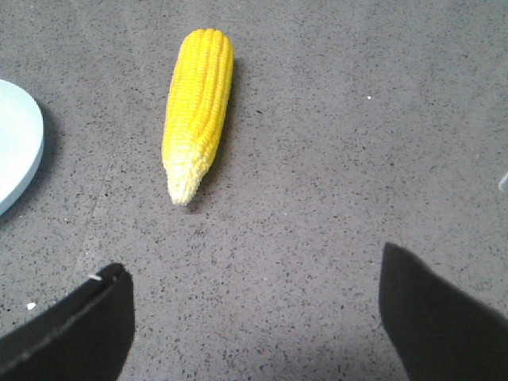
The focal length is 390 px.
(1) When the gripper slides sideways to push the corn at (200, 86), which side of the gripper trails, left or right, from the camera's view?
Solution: Right.
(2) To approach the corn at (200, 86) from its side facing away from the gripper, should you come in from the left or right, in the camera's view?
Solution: Left.
